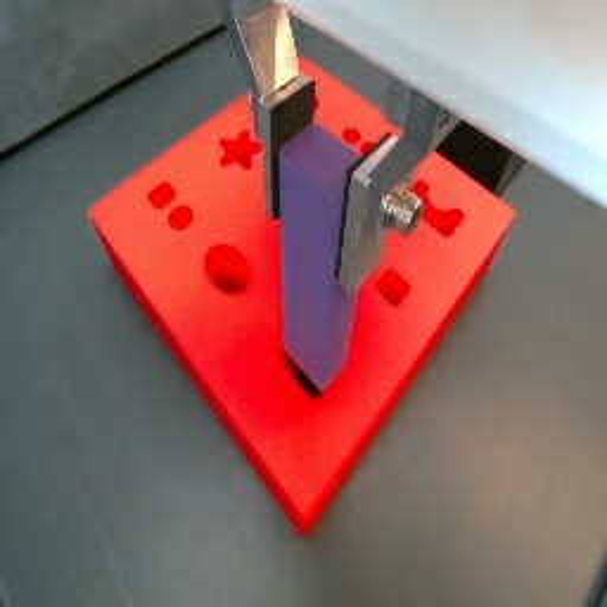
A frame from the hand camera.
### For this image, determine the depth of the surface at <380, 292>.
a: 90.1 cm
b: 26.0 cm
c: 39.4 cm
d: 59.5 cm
b

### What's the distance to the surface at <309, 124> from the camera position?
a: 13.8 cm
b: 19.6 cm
a

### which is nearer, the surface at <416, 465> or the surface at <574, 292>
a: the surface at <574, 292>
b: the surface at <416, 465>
b

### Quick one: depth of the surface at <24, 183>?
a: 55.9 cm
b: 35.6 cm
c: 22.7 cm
b

